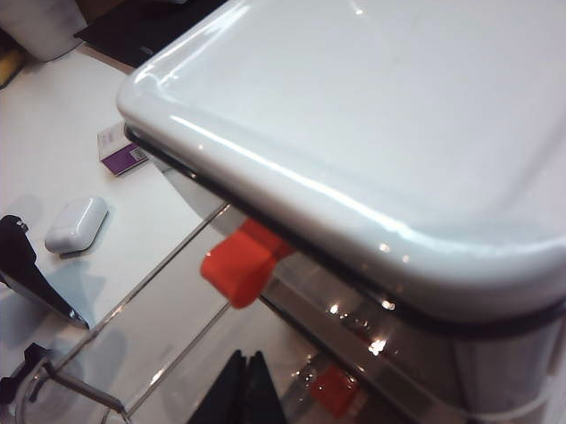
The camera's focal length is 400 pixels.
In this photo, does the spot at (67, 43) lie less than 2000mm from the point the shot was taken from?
yes
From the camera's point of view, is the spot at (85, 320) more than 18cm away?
yes
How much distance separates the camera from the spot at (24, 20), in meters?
I'd estimate 0.727m.
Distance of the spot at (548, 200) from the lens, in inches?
The camera is 2.1in from the spot at (548, 200).
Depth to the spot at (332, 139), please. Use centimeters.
7.7cm, roughly.
